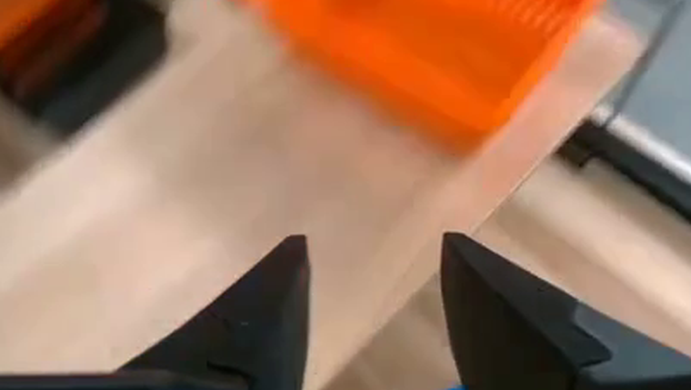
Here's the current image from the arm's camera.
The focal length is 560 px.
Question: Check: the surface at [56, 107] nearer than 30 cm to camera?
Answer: no

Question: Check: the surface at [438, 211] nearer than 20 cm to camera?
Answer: no

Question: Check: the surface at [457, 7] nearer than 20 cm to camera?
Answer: no

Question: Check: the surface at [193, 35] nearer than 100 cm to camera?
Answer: yes

